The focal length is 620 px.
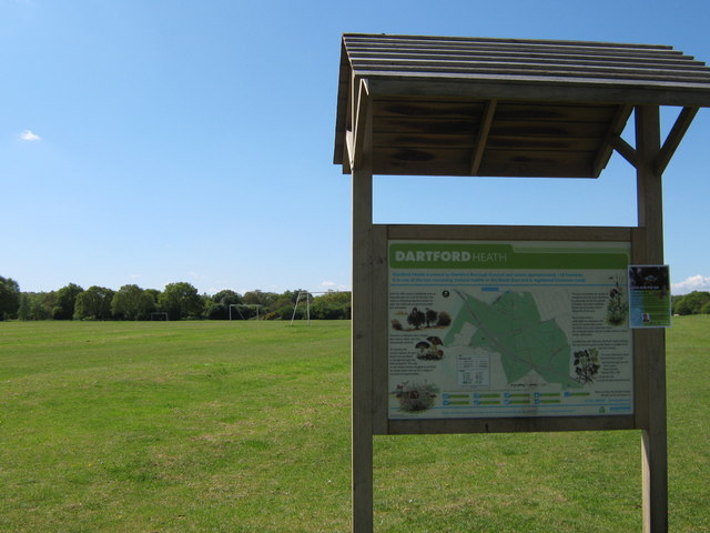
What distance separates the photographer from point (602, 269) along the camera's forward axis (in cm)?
516

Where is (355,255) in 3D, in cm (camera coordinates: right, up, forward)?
(0, 8, 489)

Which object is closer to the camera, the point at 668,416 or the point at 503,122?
the point at 503,122

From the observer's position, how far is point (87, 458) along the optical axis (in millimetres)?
9477

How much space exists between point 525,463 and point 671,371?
495 inches

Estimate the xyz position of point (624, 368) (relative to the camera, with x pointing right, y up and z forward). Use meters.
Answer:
(2.23, -0.84, 5.12)

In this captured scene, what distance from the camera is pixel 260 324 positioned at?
2459 inches

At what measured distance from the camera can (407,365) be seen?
488cm

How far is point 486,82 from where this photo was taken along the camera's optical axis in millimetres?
4496

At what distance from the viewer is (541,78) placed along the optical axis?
15.0 ft

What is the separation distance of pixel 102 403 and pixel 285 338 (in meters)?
25.6

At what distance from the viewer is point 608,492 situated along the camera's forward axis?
7.14 m

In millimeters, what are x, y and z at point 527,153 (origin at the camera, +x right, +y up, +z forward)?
(1717, 1121, 6156)

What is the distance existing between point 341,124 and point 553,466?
17.9ft

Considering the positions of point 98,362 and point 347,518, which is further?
point 98,362

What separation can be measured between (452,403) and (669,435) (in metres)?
6.98

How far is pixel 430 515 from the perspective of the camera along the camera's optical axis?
6375 millimetres

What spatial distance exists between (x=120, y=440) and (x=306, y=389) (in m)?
6.71

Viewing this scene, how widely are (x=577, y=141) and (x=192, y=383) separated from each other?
14173mm

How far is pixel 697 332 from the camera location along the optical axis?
3631cm

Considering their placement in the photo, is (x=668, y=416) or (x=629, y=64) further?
(x=668, y=416)

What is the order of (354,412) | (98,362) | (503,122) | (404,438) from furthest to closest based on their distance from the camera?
1. (98,362)
2. (404,438)
3. (503,122)
4. (354,412)

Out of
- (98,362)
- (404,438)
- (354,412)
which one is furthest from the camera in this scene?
(98,362)
